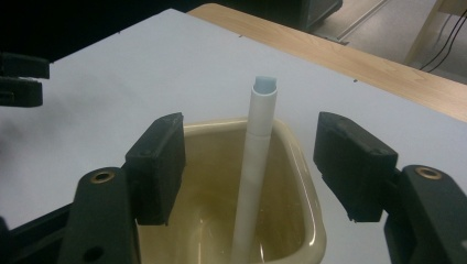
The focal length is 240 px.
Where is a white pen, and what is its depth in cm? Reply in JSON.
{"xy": [253, 165], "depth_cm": 12.9}
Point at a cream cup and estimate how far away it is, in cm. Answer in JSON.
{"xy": [300, 182], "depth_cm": 10.4}
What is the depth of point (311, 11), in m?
1.61
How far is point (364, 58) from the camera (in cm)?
36.9
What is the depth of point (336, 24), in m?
1.84
